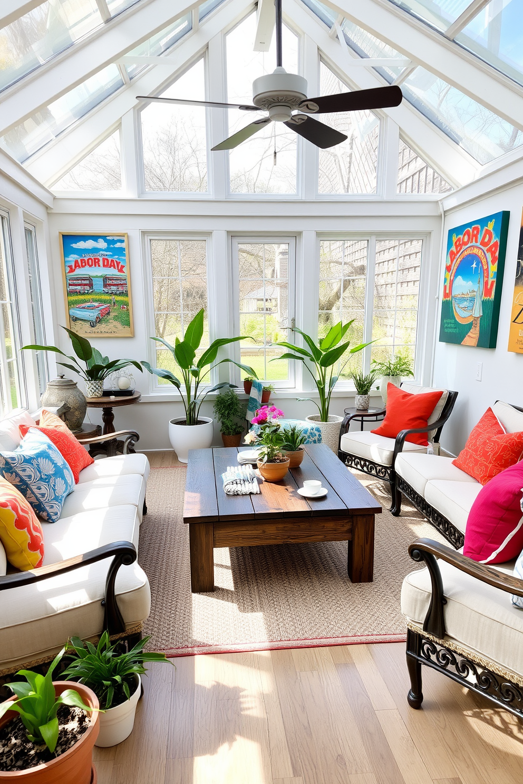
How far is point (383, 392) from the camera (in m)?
4.867
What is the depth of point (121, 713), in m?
1.631
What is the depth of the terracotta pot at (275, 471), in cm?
283.6
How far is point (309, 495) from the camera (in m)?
2.617
